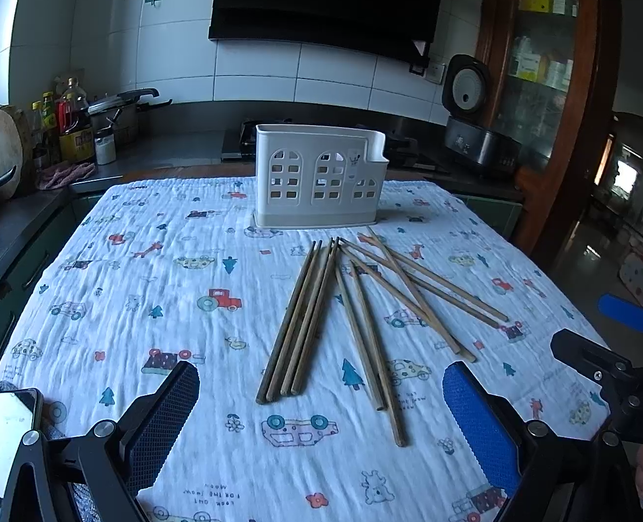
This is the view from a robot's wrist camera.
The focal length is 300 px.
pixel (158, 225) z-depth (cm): 41.6
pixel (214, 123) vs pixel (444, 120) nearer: pixel (214, 123)
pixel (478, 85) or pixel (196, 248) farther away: pixel (478, 85)
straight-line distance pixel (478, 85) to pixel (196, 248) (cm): 135.9
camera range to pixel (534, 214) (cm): 99.5
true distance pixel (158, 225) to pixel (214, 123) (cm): 83.2
